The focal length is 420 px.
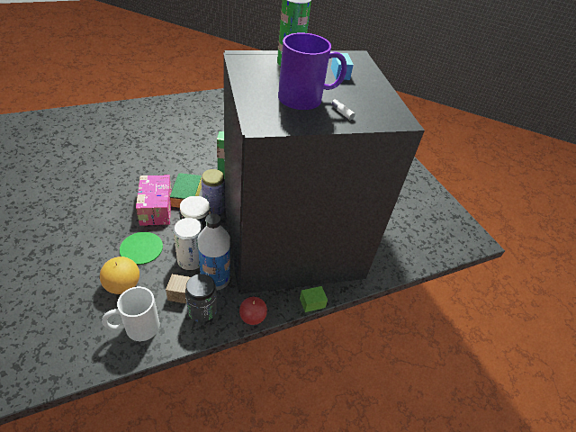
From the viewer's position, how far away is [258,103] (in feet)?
2.451

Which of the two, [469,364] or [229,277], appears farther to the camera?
[469,364]

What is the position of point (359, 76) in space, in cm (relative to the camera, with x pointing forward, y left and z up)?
(85.5, -14.5, 28.3)

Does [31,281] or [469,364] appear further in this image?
[469,364]

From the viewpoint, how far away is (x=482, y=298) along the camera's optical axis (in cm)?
222.4

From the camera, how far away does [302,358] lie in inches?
74.35

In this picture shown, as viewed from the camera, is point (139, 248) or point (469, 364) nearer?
point (139, 248)

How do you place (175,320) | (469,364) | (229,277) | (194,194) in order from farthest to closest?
(469,364) → (194,194) → (229,277) → (175,320)

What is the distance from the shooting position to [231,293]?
38.79 inches

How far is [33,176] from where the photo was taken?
1.187 m

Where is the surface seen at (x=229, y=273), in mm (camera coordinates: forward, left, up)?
(996, 137, -135)

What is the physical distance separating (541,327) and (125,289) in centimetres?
208.2

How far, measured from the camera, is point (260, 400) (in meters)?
1.744

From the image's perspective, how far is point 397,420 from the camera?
5.713 feet

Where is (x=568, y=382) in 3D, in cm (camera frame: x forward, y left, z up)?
(194.0, -129.4, -76.6)

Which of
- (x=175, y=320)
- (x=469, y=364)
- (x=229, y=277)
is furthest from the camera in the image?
(x=469, y=364)

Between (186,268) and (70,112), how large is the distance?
0.797 metres

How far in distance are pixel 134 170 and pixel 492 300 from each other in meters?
1.911

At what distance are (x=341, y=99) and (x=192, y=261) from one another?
1.655 feet

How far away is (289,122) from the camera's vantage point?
71.3 cm

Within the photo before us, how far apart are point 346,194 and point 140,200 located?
21.84 inches

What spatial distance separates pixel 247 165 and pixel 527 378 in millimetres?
1886

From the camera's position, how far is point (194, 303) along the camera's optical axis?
870 millimetres
